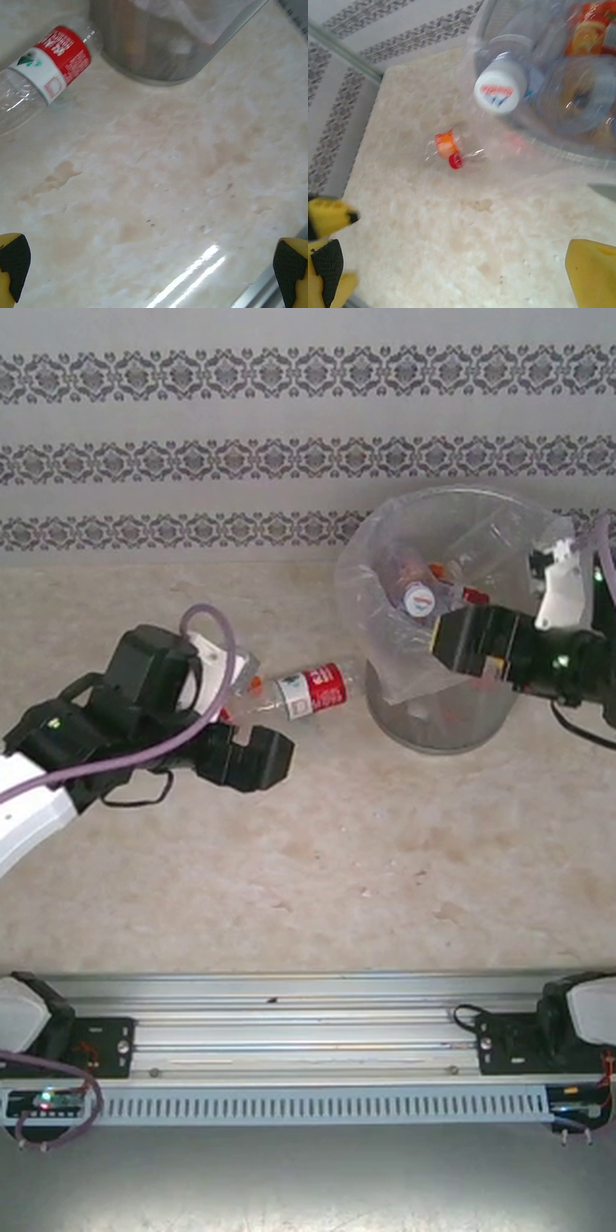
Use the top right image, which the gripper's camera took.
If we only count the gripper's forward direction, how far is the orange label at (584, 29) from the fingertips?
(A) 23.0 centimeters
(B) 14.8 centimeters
(A)
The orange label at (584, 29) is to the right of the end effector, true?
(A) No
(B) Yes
(B)
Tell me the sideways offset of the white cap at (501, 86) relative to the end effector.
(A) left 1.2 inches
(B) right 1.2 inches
(B)
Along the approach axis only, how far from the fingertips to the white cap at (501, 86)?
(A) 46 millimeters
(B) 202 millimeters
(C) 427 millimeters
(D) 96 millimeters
(D)
